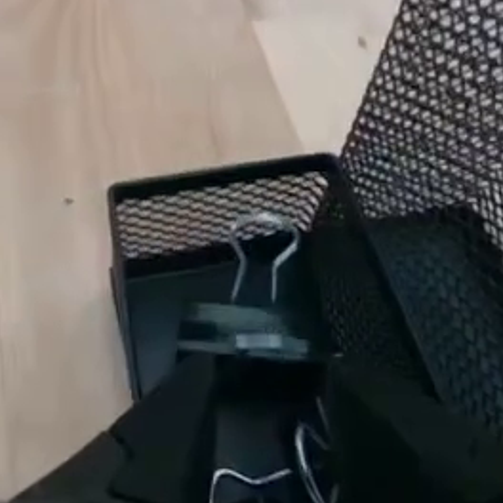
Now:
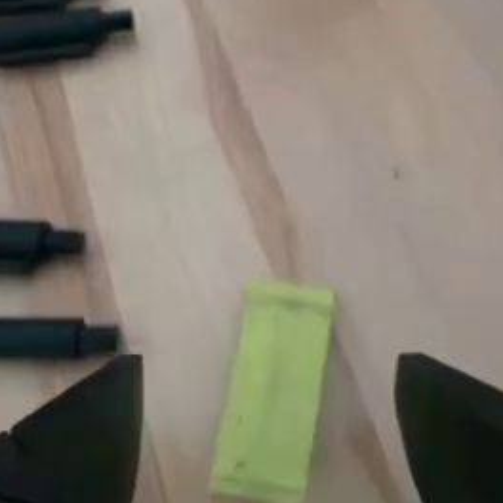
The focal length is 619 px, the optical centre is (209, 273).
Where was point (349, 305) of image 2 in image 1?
out of view
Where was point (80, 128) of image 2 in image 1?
out of view
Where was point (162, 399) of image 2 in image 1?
out of view
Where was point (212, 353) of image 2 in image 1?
out of view
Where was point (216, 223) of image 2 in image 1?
out of view
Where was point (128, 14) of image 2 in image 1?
out of view
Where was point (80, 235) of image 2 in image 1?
out of view
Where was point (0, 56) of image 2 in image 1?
out of view
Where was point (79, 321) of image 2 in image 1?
out of view
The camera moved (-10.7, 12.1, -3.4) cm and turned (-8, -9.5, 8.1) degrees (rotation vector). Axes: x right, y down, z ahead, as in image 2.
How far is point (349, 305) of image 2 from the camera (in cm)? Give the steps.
Match in image 1: out of view, so can't triangulate
Depth by eye ~ 14.5 cm
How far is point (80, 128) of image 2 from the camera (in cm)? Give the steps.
Match in image 1: out of view, so can't triangulate
Depth by eye ~ 17.1 cm
